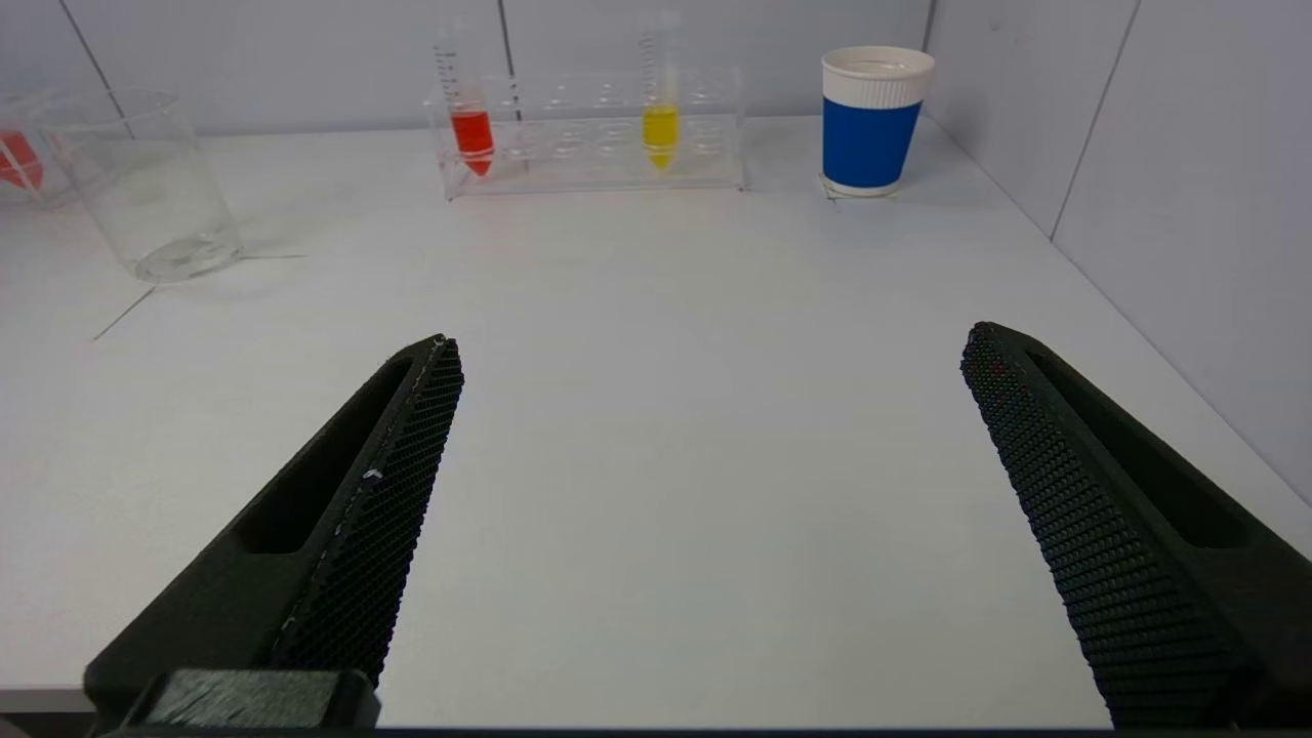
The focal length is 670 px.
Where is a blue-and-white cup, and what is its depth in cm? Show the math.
Pixel: (876, 75)
Endpoints: (878, 46), (878, 195)
Span in the image = 195 - 46 = 149 px
Actual span ≈ 10.8 cm
Depth = focal length · actual span / span in the image = 670 · 10.8 / 149 = 48.6 cm
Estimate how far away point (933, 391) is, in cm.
32.8
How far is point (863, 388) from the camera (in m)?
0.332
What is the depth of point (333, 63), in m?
0.638
